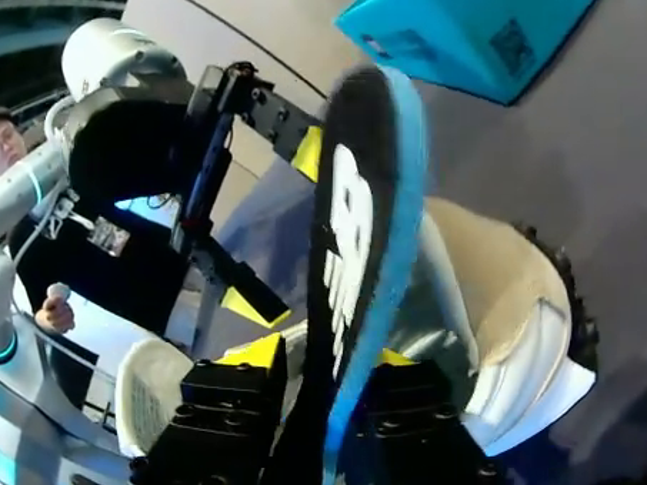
Point x=183, y=89 sits 169 mm from the camera.
Point x=264, y=161 sits 1875 mm from the camera.
Point x=207, y=139 sits 158 mm from the camera.
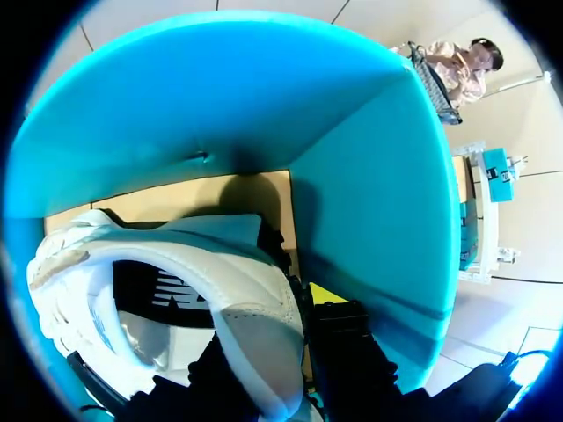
Point x=394, y=245 sits 62 mm from the camera.
Point x=364, y=98 sits 58 mm from the camera.
Point x=302, y=106 sits 64 mm from the camera.
